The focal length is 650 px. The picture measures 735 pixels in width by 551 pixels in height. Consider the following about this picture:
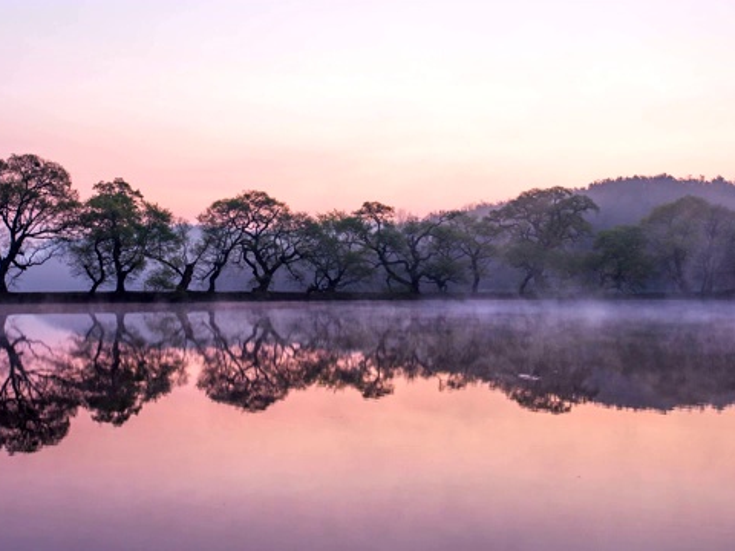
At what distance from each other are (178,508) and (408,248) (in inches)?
1987

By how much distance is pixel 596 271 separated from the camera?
58.6 metres

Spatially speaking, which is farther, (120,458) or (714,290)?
(714,290)

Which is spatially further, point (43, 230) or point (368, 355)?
point (43, 230)

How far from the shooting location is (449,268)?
54116 millimetres

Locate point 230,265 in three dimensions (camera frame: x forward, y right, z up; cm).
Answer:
(5094, -1084, 78)

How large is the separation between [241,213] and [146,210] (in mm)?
6745

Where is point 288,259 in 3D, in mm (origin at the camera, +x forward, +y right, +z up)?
(48801, -5953, 1208)

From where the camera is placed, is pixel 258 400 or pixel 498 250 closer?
pixel 258 400

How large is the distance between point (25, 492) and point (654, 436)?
743 cm

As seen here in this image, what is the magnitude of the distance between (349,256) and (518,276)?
34689 mm

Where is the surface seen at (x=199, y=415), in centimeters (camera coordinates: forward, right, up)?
(928, -242, -202)

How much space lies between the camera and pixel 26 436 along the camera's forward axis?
7792 mm

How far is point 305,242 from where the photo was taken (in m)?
49.4

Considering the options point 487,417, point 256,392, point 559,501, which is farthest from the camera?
point 256,392

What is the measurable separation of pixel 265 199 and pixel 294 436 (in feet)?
132

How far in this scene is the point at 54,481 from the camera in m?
6.13

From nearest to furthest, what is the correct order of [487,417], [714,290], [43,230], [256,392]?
[487,417]
[256,392]
[43,230]
[714,290]

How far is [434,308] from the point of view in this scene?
43905mm

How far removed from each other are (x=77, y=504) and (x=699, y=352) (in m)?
17.5

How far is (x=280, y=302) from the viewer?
4640cm

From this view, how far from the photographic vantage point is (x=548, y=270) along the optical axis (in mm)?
57325

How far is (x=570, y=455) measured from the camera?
764cm
